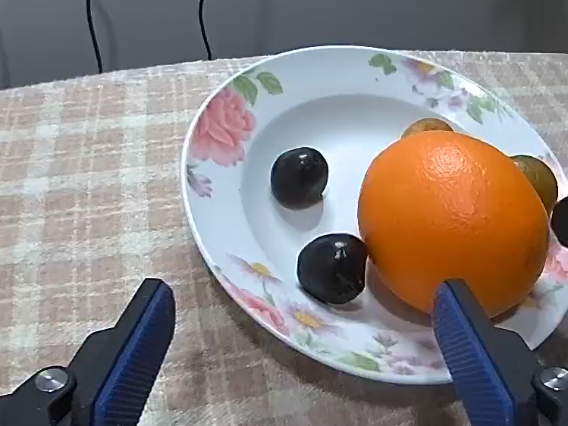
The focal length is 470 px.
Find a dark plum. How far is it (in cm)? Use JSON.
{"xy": [332, 267], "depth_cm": 15.9}
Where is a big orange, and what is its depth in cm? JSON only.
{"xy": [453, 222], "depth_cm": 14.1}
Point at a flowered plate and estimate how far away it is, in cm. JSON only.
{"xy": [222, 146], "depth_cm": 19.6}
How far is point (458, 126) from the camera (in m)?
0.240
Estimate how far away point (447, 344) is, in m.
0.106
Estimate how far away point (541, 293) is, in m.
0.164
